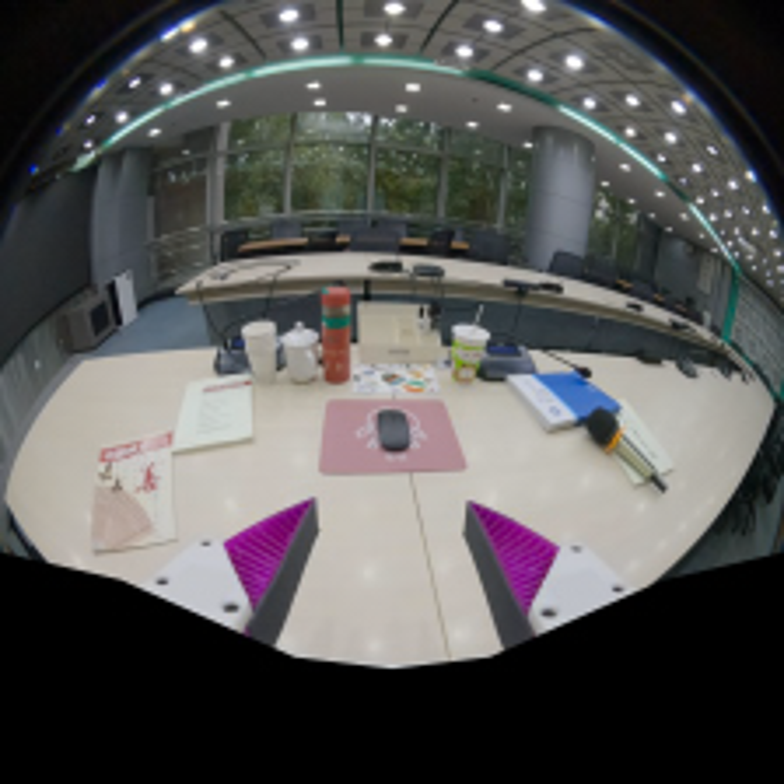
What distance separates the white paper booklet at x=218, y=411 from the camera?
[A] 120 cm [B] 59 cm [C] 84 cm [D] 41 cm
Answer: B
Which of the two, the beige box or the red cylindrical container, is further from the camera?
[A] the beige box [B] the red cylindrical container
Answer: A
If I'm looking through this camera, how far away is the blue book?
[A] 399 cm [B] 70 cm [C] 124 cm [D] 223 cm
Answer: B
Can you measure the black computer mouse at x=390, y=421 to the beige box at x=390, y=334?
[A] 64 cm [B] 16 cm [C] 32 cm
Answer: C
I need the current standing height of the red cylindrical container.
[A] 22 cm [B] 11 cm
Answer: A
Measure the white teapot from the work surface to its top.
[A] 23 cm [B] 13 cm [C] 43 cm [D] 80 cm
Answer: B
